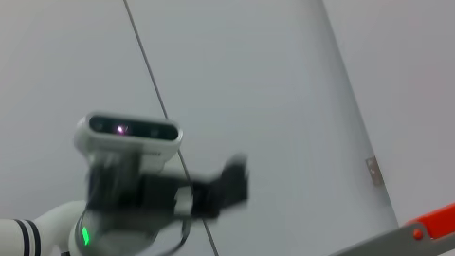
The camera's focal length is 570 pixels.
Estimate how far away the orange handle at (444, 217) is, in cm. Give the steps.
Physical size ≈ 2.3 cm
Opposite edges: (441, 209), (451, 232)
Size in pixels = sqrt((451 - 441)^2 + (232 - 209)^2) = 25 px
Distance = focal length * physical size / size in pixels = 570 * 2.3 / 25 = 52.4 cm
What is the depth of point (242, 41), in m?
0.81
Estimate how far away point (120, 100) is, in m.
0.80
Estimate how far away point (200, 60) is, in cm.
80.4
